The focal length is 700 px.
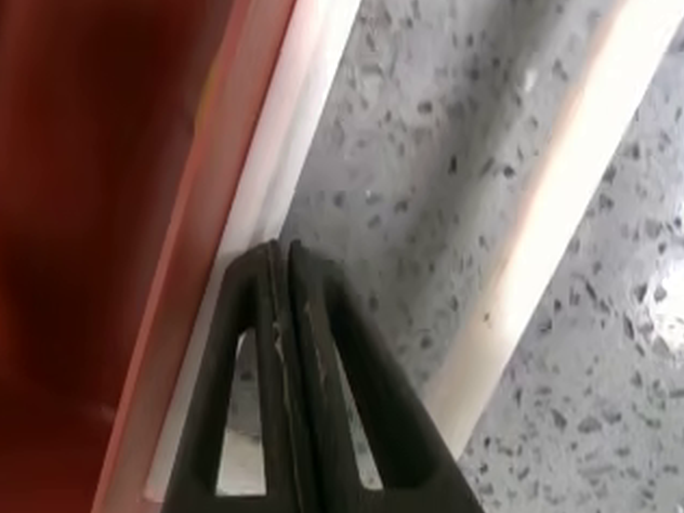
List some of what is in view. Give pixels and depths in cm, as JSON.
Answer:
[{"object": "handle bar", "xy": [587, 152], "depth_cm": 11.9}]

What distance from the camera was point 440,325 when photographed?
17.3cm

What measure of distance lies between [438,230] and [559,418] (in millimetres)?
53

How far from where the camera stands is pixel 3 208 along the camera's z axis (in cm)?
16.1

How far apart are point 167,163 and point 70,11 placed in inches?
1.53

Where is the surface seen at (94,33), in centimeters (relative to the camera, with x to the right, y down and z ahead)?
(-5.4, -4.9, 14.9)

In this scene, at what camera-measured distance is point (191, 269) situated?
0.351ft

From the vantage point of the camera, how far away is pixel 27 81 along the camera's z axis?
0.502ft

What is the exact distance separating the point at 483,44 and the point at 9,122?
10.8 cm

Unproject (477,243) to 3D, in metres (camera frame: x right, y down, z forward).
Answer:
(0.030, -0.003, 0.168)

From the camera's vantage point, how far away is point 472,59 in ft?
0.525

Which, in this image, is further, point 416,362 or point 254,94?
point 416,362

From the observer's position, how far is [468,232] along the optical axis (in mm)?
168

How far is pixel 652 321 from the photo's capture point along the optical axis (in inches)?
6.54

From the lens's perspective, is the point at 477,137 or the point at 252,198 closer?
the point at 252,198

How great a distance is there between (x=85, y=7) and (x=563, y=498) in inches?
6.30

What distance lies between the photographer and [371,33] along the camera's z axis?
162mm

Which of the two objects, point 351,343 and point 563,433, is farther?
point 563,433
